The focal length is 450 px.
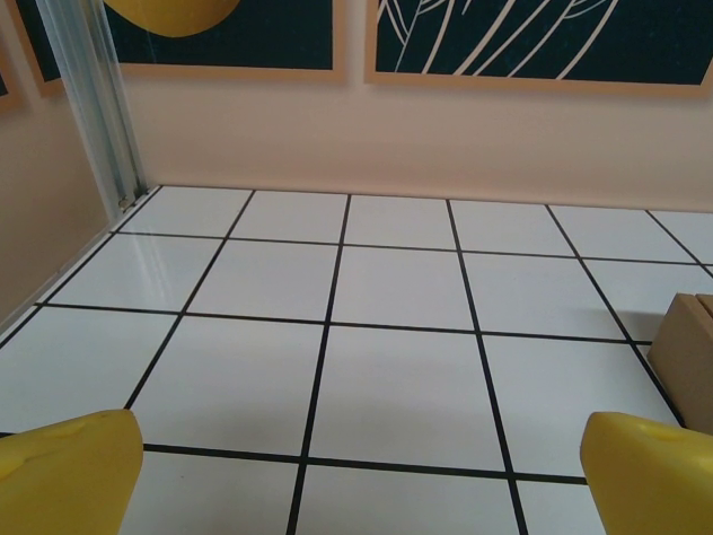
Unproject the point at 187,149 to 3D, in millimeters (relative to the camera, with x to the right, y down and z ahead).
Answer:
(-185, -129, 487)

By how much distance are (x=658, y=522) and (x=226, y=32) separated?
1.549ft

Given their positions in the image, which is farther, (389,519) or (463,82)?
(463,82)

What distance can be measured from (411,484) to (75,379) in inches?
7.70

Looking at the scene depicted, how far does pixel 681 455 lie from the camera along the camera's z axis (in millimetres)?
72

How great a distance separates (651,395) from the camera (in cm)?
25.2

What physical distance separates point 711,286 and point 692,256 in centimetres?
4.7

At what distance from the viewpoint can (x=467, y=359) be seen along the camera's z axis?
0.27 metres

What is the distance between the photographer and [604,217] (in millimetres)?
433

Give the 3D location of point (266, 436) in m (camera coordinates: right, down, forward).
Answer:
(-0.046, 0.086, 0.225)

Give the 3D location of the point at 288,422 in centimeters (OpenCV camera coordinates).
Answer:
(-3.6, 8.1, 23.3)

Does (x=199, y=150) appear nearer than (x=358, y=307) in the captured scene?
No

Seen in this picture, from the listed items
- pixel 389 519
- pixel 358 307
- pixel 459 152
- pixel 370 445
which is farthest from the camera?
pixel 459 152

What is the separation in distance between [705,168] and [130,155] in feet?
2.00

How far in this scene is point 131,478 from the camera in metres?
0.09

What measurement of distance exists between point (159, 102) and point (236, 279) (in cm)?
24.8

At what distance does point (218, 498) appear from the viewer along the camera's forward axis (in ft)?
0.65

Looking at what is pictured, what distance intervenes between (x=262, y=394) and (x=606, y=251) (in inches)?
12.23

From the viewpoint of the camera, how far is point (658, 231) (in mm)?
411

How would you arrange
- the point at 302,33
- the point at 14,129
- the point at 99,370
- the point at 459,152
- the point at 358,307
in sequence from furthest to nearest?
the point at 459,152, the point at 302,33, the point at 14,129, the point at 358,307, the point at 99,370

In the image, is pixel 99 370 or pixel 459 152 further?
pixel 459 152

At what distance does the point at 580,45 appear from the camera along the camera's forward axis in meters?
0.41

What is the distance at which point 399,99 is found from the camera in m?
0.45
